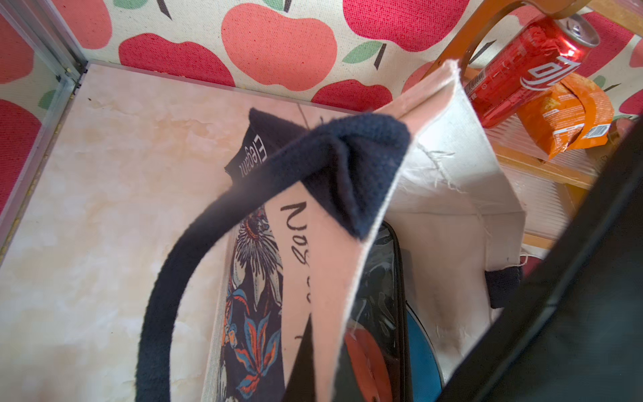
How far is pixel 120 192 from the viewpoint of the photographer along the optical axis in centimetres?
30.3

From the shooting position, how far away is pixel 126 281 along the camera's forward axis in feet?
0.893

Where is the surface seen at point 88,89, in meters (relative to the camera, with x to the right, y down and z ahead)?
(-0.344, -0.152, 0.338)

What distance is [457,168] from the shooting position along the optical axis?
0.146 m

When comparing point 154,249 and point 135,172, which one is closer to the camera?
point 154,249

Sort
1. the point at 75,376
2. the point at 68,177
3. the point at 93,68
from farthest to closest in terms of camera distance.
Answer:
1. the point at 93,68
2. the point at 68,177
3. the point at 75,376

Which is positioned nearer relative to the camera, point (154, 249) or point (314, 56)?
point (154, 249)

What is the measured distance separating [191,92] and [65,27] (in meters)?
0.179

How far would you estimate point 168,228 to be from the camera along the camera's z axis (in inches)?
11.96

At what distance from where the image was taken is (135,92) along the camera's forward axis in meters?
0.356

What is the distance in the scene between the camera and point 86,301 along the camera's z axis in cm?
25.6

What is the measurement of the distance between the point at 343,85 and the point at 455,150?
0.360 metres

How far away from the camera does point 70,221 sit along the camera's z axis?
0.911 feet

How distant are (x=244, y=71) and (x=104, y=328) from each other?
397mm

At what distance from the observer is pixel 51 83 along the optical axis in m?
0.358

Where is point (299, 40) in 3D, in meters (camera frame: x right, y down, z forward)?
(-0.028, -0.236, 0.362)

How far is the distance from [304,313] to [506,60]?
316mm

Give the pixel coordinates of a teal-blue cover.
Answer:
[423, 351]
